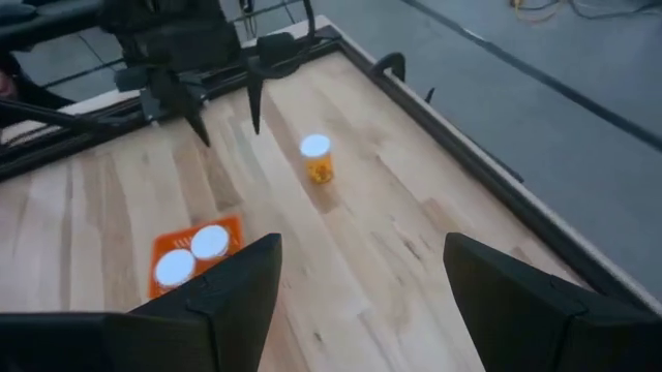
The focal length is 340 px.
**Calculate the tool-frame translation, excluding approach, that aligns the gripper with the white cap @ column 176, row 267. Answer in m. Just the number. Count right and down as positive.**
-0.189, 0.164

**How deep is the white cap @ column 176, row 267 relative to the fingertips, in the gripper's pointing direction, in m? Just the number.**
0.231

